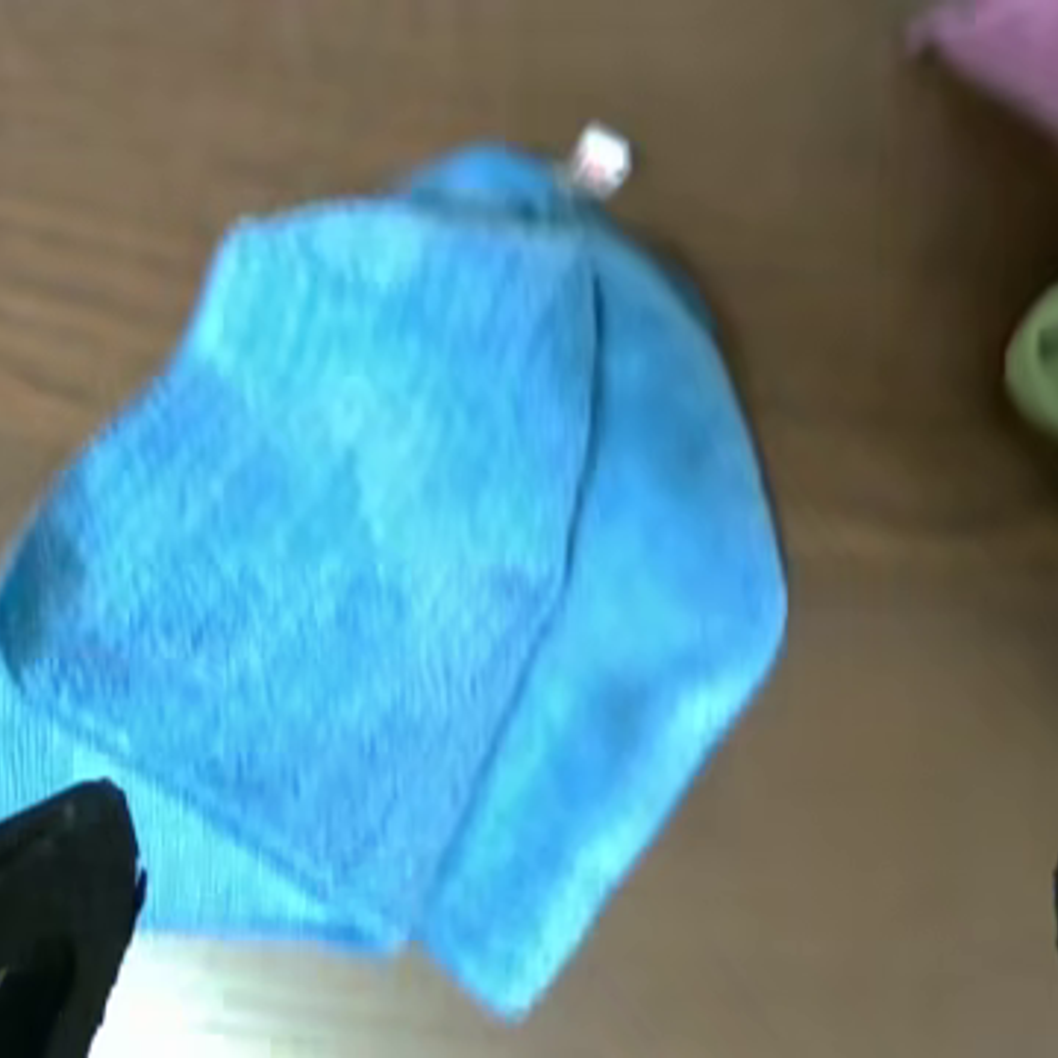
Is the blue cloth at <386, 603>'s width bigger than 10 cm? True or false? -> True.
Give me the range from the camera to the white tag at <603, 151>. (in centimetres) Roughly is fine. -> 31 cm.
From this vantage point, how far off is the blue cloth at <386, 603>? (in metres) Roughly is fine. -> 0.27 m.
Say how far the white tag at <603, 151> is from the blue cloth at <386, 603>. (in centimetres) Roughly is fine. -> 16 cm.
